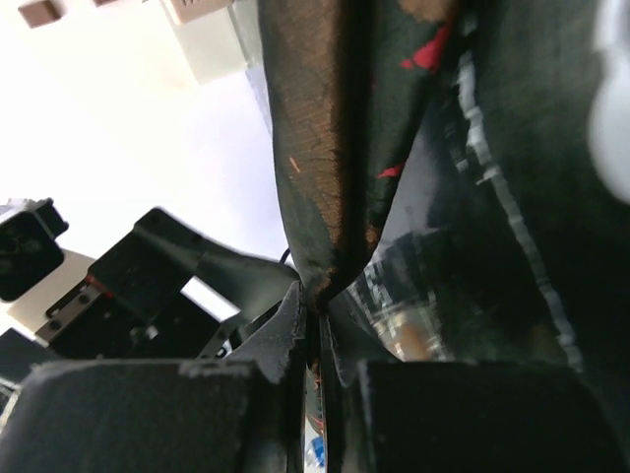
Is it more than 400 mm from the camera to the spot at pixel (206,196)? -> yes
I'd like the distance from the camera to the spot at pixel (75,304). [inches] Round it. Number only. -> 9
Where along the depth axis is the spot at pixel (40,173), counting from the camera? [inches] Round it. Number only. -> 26
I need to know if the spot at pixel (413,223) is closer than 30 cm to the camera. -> yes
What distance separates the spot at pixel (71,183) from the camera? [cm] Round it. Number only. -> 68
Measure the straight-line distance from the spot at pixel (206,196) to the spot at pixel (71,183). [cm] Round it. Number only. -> 23
